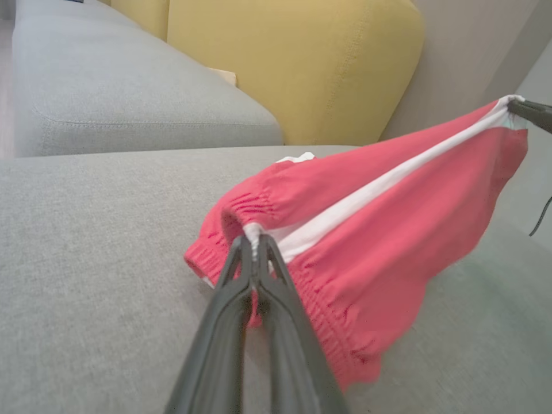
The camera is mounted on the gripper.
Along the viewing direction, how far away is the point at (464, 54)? Roughly 74.4 cm.
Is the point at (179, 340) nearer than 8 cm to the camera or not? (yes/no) no
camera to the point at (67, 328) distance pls 14.0 cm from the camera.
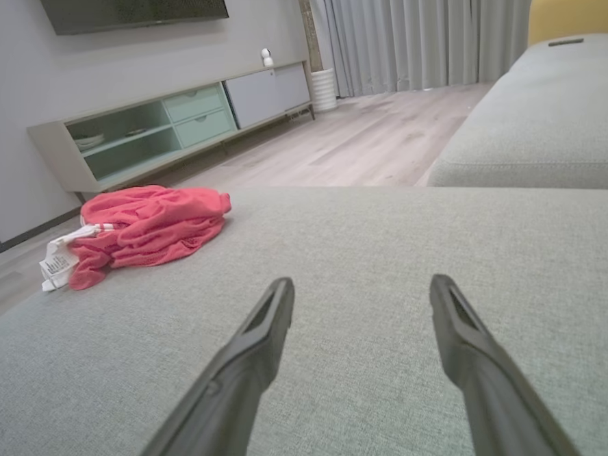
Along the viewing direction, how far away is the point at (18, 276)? Roughly 155.9 cm.
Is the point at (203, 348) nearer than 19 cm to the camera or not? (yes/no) no
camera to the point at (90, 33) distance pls 210.3 cm from the camera.
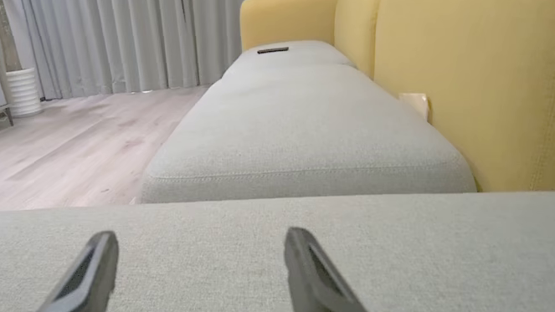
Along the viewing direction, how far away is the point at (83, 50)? Roughly 383.2 cm.
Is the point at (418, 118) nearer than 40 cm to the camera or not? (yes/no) no
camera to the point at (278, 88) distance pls 115.1 cm from the camera.
